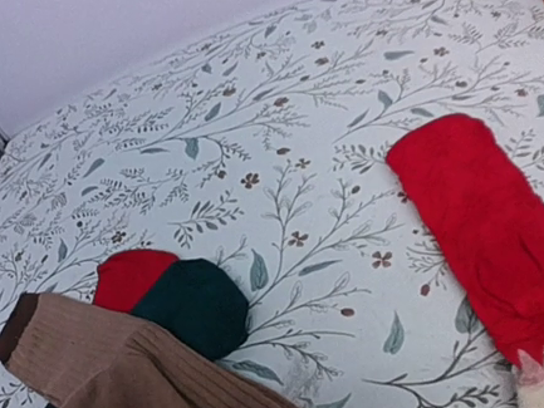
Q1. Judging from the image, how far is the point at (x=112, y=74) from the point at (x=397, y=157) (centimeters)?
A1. 49.6 cm.

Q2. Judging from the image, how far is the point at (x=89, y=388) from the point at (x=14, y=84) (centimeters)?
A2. 58.1 cm.

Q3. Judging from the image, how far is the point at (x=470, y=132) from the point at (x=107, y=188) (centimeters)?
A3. 34.2 cm.

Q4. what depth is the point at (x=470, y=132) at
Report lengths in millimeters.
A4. 296 mm.

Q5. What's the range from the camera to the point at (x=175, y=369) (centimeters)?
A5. 23.9 cm.

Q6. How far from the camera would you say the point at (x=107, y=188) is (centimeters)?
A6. 41.9 cm.

